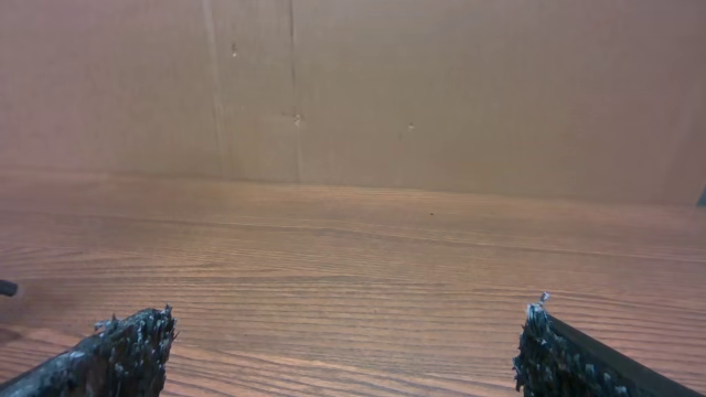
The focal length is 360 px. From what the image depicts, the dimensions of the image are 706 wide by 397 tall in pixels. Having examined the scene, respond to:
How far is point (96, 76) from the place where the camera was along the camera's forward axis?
628 millimetres

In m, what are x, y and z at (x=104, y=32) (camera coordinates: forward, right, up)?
(0.594, -0.412, 0.276)

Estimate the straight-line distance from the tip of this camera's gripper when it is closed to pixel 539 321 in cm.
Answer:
4.8

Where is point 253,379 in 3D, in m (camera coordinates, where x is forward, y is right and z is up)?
(0.289, -0.078, -0.149)

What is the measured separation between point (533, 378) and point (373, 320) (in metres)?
0.27

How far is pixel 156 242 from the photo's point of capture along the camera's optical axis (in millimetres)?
475

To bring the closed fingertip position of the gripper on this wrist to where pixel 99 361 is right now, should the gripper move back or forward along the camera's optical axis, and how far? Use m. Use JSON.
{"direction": "back", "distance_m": 0.027}

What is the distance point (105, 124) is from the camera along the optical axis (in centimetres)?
66.2

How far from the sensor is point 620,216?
21.21 inches

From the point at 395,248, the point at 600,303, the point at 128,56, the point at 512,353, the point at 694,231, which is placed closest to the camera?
the point at 512,353

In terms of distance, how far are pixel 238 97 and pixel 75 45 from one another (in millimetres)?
297

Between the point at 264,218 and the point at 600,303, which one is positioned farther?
the point at 264,218

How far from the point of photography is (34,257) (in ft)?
1.45

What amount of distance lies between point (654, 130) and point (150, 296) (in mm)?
721

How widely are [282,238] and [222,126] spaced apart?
0.27m

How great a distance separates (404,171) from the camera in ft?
2.04

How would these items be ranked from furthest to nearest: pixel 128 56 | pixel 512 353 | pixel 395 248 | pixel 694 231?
1. pixel 128 56
2. pixel 694 231
3. pixel 395 248
4. pixel 512 353

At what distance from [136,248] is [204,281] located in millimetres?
132

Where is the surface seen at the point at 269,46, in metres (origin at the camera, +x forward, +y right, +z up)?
(0.568, -0.128, 0.239)

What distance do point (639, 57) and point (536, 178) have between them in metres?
0.21

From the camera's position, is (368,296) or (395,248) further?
(395,248)

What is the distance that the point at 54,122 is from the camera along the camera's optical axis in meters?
0.68

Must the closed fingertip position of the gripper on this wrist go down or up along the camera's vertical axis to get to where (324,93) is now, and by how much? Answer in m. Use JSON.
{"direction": "up", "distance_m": 0.204}

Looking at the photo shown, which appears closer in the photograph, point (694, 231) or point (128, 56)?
point (694, 231)

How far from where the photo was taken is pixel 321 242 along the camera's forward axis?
1.558 ft

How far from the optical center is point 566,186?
591 millimetres

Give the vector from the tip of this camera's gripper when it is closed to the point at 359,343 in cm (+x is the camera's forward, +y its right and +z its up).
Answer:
(22.8, 0.9, -9.8)
